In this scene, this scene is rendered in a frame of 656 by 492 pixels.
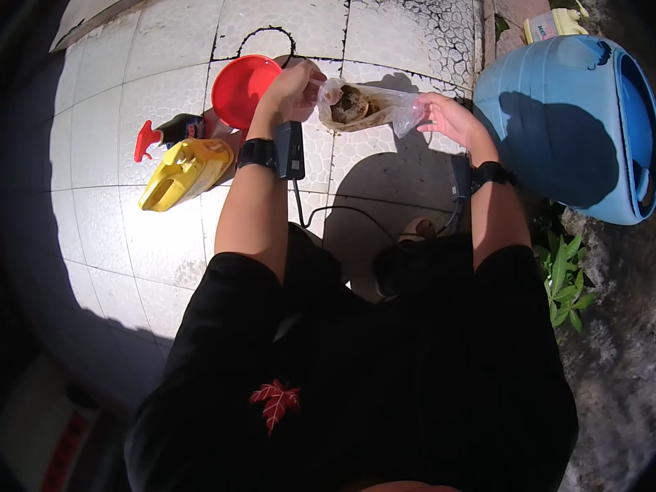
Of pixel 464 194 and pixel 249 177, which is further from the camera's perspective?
pixel 464 194

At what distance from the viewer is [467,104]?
0.585 m

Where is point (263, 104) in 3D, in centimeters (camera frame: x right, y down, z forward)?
(-8.7, -19.3, 29.7)

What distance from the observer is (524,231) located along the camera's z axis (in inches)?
10.06

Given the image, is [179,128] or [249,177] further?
[179,128]

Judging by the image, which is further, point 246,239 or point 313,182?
point 313,182

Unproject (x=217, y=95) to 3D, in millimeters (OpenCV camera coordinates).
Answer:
(-277, -381, 512)

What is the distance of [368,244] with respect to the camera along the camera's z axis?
29.38 inches

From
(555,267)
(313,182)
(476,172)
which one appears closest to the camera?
(476,172)

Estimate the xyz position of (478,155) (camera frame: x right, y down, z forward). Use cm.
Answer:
(23.7, -14.4, 32.7)

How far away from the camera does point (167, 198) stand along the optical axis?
19.12 inches

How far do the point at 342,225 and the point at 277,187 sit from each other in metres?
0.444

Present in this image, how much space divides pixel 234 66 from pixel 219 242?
50.3 centimetres

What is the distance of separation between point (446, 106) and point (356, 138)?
34.3cm

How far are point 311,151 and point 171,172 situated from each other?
0.376m

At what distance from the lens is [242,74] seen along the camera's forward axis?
528mm

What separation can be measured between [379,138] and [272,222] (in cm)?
49.1

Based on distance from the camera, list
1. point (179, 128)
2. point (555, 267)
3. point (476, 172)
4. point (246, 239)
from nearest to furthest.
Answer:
point (246, 239)
point (476, 172)
point (555, 267)
point (179, 128)

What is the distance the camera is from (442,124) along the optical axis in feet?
1.301

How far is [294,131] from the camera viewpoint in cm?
27.3

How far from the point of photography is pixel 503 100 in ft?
1.183

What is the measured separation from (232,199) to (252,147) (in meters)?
0.069

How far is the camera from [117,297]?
87.9cm
